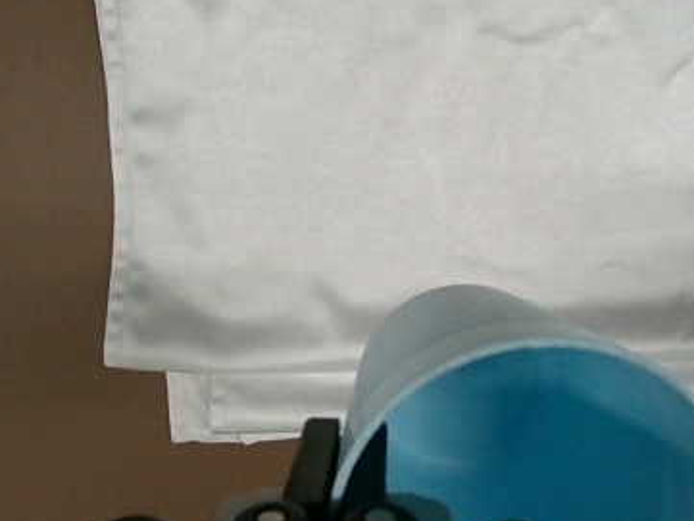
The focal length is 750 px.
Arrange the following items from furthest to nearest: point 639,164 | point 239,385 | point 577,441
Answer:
point 239,385, point 639,164, point 577,441

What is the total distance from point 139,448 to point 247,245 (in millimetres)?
146

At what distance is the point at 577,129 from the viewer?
1.412 feet

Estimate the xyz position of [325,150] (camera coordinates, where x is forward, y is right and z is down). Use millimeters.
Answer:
(445, -12, -66)

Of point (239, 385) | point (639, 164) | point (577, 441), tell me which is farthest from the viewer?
point (239, 385)

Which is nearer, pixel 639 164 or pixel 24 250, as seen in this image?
pixel 639 164

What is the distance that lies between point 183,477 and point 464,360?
1.281 ft

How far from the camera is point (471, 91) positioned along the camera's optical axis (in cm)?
43.3

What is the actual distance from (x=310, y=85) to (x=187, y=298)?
0.485ft

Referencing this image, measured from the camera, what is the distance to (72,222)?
1.530 feet

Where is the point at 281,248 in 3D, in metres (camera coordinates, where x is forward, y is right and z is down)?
(0.452, -0.039, -0.007)

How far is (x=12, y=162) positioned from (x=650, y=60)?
0.391 meters

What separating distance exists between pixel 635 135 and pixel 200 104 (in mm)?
260

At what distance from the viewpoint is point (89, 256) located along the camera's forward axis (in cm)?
46.8

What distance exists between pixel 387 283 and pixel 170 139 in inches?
6.19

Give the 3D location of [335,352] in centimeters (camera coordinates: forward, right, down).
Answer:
(45.2, -0.6, 5.4)

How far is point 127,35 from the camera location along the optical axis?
44.4cm

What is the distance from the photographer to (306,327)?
453 mm

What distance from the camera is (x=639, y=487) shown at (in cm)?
16.5

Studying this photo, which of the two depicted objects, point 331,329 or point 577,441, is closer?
point 577,441

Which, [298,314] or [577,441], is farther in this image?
[298,314]

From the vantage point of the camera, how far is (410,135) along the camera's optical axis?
0.440m

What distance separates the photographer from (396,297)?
448 millimetres
